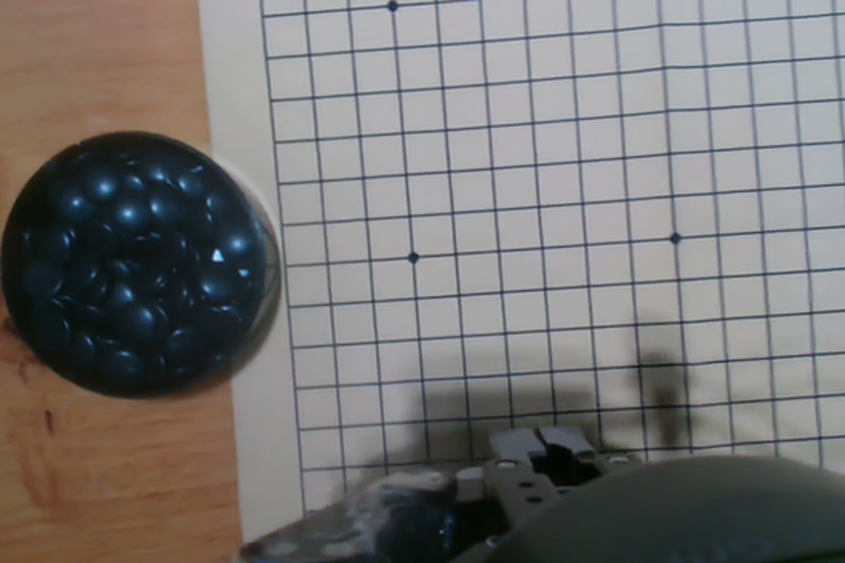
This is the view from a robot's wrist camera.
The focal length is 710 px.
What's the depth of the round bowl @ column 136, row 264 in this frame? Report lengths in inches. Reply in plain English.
From the lens, the round bowl @ column 136, row 264 is about 14.2 in away.
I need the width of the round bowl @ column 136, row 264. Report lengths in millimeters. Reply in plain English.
The round bowl @ column 136, row 264 is approximately 133 mm in width.
